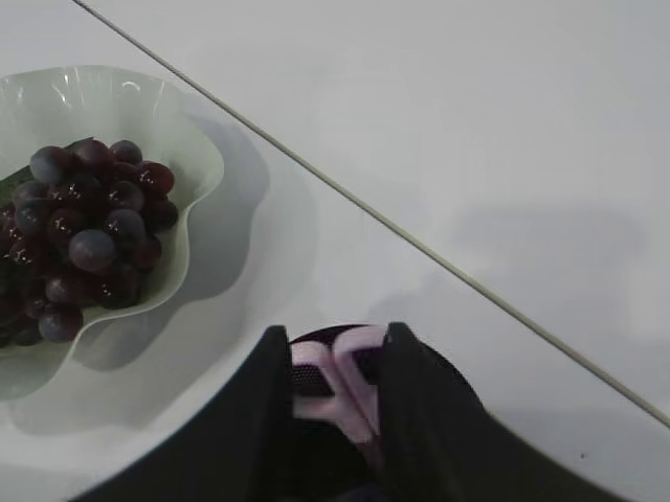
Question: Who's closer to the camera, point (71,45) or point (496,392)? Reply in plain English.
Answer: The nearer one is point (496,392).

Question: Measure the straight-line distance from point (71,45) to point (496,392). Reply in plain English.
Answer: Just about 44.2 cm.

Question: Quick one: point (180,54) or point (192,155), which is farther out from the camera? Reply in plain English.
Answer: Probably point (180,54).

